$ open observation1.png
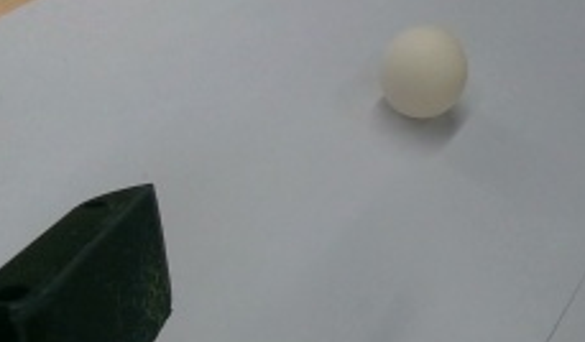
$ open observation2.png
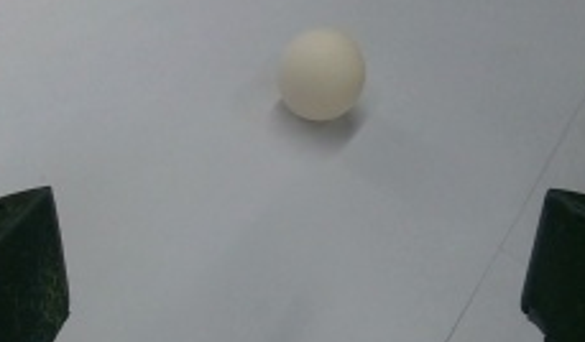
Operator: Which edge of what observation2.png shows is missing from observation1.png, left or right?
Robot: right
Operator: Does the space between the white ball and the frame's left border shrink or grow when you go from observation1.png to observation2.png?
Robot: shrink
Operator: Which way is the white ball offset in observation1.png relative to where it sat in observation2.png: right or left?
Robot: right
